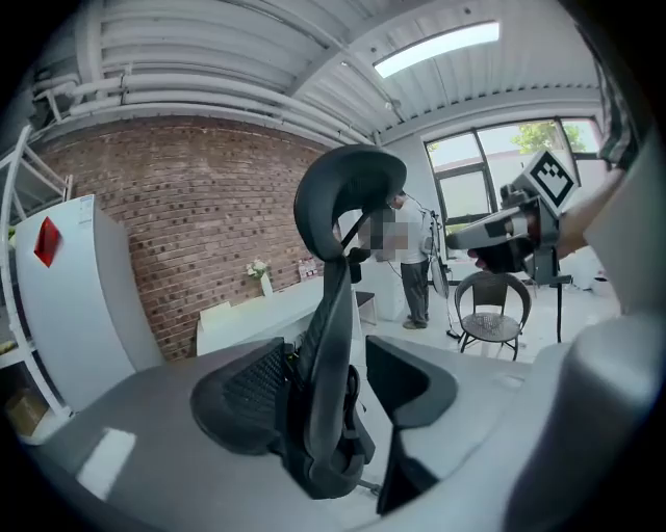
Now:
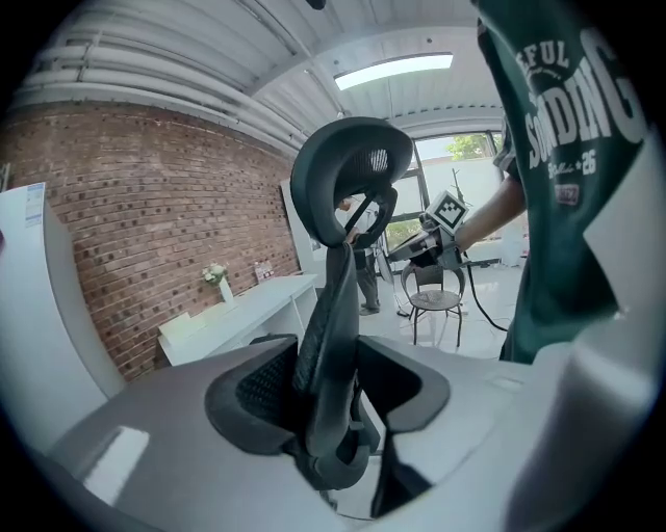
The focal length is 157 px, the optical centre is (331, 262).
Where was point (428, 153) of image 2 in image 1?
[492, 145]
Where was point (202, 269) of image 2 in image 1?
[246, 264]
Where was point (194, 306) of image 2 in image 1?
[235, 296]
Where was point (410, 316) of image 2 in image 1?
[459, 340]
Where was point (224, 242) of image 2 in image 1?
[269, 240]
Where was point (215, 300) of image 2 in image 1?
[256, 294]
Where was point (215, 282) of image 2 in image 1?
[257, 277]
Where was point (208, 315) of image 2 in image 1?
[244, 307]
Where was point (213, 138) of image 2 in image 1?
[260, 140]
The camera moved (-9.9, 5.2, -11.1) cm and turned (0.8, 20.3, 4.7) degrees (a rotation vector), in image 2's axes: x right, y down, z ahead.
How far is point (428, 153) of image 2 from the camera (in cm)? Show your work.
In image 1: (492, 145)
Lens distortion: too large to triangulate
Depth by eye ≈ 248.5 cm
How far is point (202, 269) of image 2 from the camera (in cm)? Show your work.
In image 1: (246, 264)
Lens distortion: too large to triangulate
Depth by eye ≈ 105.1 cm
